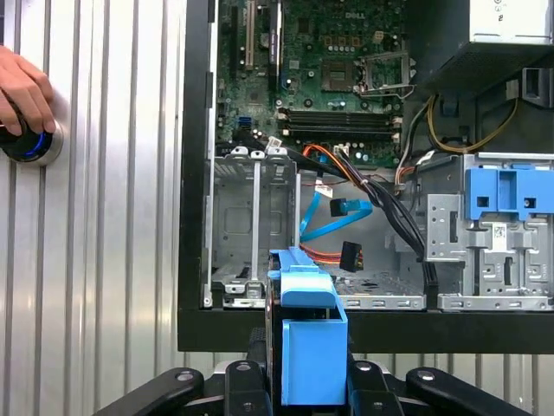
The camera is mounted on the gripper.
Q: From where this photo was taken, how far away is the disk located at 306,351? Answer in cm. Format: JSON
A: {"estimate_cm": 11}
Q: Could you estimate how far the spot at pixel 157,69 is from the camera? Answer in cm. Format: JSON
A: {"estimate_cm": 47}
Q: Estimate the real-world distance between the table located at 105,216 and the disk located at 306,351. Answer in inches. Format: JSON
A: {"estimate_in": 17}
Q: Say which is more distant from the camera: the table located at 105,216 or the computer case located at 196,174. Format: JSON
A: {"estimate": "table"}
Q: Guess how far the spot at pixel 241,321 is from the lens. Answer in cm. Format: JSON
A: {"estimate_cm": 29}
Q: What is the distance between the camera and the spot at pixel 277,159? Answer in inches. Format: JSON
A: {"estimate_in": 13}
